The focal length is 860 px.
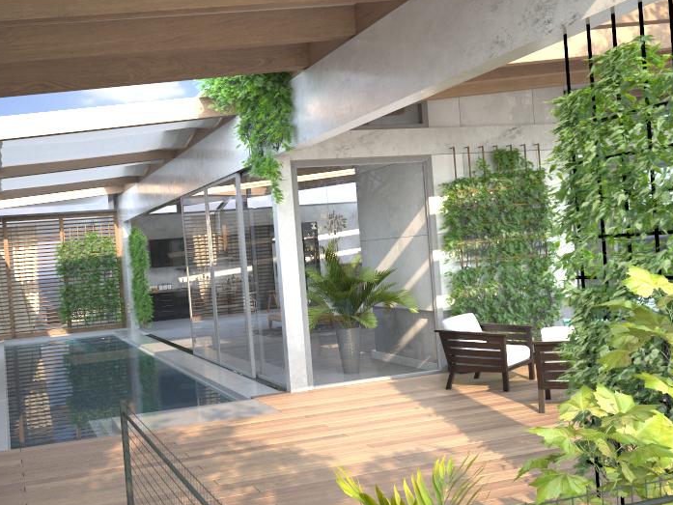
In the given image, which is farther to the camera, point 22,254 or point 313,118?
point 22,254

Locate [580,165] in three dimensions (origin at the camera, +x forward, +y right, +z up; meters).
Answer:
(4.73, 1.32, 0.47)

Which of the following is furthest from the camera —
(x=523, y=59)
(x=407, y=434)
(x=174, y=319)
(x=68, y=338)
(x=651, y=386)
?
(x=174, y=319)

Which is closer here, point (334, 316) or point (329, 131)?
point (329, 131)

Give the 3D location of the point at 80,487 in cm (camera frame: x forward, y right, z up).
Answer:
(615, -187, -172)

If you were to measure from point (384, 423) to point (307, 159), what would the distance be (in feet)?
11.5

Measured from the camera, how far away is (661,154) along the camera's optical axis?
435cm

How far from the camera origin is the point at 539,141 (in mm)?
11074

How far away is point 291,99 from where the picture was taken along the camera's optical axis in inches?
355

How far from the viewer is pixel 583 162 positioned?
182 inches

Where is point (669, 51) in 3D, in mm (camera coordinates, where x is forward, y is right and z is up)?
(10113, 3805, 2298)

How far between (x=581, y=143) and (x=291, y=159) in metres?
5.25

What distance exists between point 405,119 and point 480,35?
487 centimetres

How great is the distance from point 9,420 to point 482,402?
5.38 m

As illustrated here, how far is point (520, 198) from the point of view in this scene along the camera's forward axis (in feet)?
35.8

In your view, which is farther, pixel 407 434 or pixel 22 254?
pixel 22 254

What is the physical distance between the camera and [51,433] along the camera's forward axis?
8.76 m

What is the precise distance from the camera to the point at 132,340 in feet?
60.0

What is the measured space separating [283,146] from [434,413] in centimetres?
311

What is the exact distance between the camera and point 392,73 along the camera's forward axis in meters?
6.78

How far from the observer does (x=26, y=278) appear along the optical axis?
21.9 metres

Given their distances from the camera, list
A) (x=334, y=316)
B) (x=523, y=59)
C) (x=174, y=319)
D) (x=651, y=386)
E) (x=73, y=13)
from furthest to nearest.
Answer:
(x=174, y=319) > (x=334, y=316) > (x=523, y=59) > (x=73, y=13) > (x=651, y=386)

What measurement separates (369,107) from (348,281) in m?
3.28
